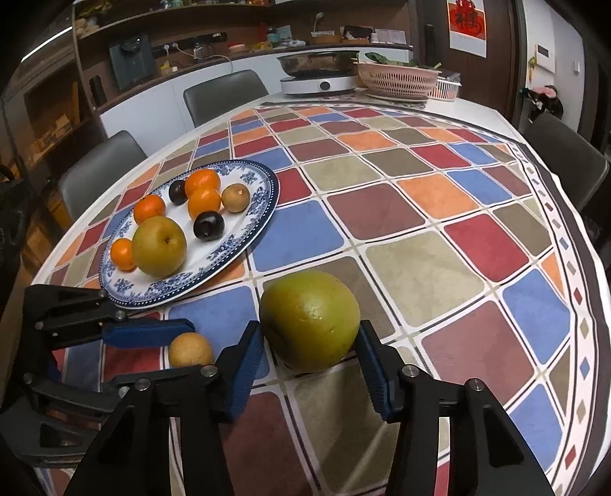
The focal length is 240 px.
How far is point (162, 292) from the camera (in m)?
0.149
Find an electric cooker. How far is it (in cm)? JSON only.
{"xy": [316, 76], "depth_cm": 53.1}
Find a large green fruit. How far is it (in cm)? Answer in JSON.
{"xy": [311, 320], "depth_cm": 9.1}
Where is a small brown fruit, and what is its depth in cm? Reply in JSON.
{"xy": [190, 349], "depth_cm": 10.9}
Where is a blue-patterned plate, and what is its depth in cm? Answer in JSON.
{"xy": [264, 198], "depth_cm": 20.5}
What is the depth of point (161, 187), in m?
0.270
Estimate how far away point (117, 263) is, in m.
0.171
